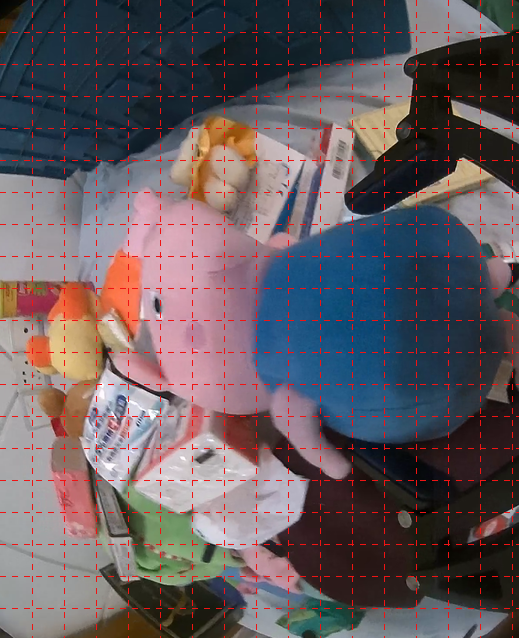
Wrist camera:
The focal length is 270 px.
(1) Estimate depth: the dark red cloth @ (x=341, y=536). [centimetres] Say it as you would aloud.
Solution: thirteen centimetres
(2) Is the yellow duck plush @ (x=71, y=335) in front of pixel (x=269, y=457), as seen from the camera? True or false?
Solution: false
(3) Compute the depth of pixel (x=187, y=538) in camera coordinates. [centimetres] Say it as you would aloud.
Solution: eighteen centimetres
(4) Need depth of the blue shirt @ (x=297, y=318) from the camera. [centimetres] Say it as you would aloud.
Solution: nine centimetres
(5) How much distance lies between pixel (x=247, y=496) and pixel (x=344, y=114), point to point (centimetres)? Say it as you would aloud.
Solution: thirty-five centimetres
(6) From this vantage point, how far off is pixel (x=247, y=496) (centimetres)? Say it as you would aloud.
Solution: seventeen centimetres
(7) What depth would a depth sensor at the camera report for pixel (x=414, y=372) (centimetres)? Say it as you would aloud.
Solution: six centimetres
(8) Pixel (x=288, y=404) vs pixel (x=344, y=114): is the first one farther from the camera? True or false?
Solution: false
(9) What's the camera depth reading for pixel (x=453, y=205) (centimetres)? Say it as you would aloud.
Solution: sixteen centimetres
